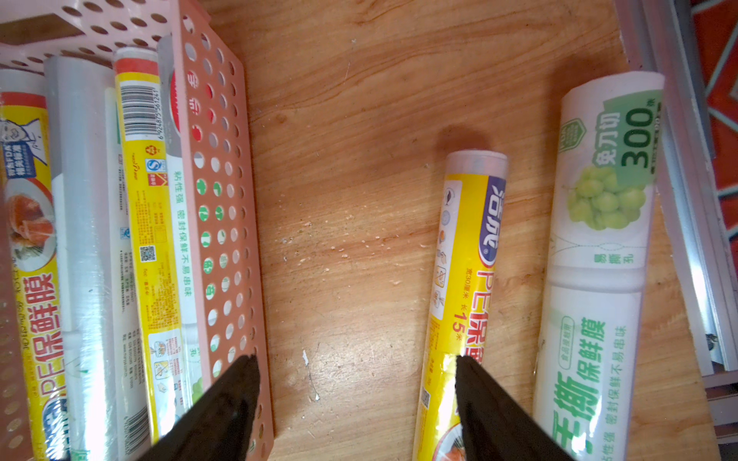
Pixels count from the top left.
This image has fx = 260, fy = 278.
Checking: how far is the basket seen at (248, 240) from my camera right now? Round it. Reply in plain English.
Its depth is about 0.20 m.
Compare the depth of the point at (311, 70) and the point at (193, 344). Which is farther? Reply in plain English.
It would be the point at (311, 70).
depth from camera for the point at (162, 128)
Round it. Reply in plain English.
Roughly 0.19 m from the viewpoint.
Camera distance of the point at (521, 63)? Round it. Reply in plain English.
I'd say 0.19 m.
